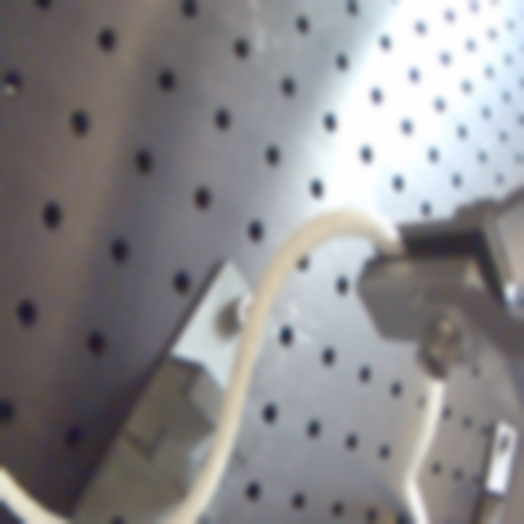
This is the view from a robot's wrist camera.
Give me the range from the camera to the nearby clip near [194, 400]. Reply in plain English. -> In camera coordinates, the nearby clip near [194, 400] has a depth of 143 mm.
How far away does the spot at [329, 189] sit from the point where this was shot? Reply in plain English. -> From where the picture was taken, the spot at [329, 189] is about 212 mm away.
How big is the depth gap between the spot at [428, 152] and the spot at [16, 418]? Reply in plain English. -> The front-to-back separation from the spot at [16, 418] back to the spot at [428, 152] is 116 mm.
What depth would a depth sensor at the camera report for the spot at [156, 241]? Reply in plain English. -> The range from the camera to the spot at [156, 241] is 166 mm.
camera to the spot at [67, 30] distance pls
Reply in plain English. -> The spot at [67, 30] appears at a camera distance of 148 mm.
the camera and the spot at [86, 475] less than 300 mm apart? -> yes
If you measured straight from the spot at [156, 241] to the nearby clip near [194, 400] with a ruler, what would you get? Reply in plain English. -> distance from the spot at [156, 241] to the nearby clip near [194, 400] is roughly 46 mm
